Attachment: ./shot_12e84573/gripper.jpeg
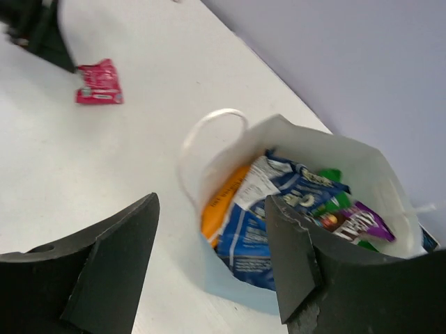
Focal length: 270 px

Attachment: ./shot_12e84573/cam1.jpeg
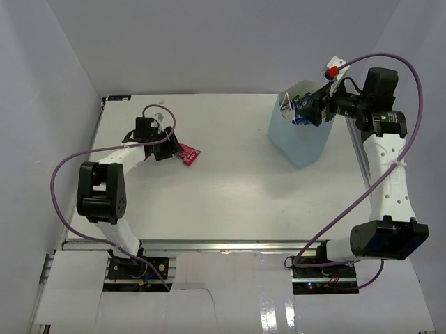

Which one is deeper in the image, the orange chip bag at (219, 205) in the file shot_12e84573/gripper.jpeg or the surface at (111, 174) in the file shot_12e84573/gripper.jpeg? surface at (111, 174) in the file shot_12e84573/gripper.jpeg
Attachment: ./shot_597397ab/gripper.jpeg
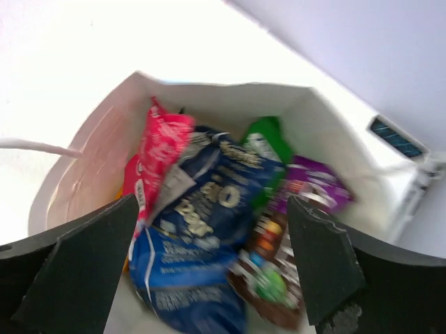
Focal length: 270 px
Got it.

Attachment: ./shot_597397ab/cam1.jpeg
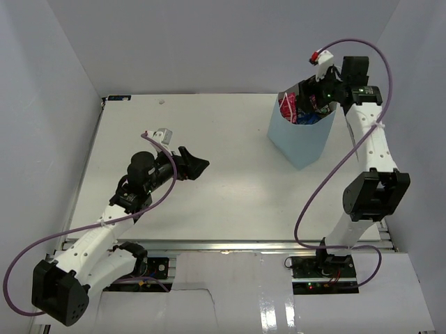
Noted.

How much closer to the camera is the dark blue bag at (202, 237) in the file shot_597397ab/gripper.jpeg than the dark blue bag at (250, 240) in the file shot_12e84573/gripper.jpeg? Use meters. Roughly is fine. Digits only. 0.09
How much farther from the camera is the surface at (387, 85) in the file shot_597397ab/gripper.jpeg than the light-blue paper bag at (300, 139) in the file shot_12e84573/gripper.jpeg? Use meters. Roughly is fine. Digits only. 0.10
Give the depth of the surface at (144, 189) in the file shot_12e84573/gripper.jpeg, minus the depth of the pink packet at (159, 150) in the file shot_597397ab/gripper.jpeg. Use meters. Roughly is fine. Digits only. 0.32
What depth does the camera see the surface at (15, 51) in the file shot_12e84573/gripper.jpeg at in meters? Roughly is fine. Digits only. 0.58
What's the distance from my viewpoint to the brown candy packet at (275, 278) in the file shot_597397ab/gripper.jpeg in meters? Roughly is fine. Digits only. 0.19
